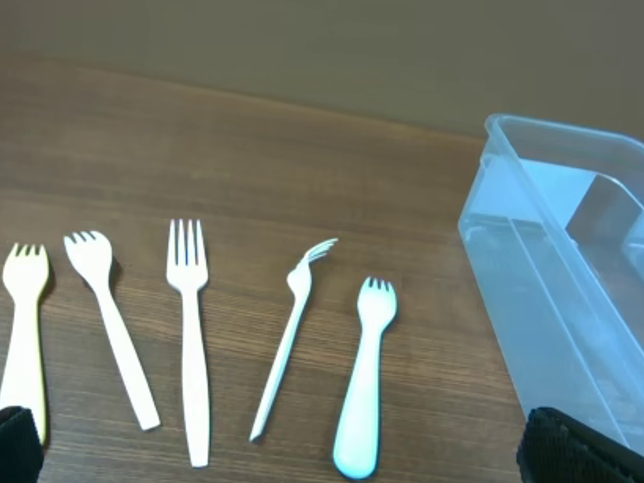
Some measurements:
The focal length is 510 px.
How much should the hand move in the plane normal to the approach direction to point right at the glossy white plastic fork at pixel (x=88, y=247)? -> 0.129 m left, then 0.075 m down
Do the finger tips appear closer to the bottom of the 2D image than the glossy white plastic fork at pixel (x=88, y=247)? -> yes
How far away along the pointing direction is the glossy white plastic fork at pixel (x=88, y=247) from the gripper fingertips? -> 0.235 m
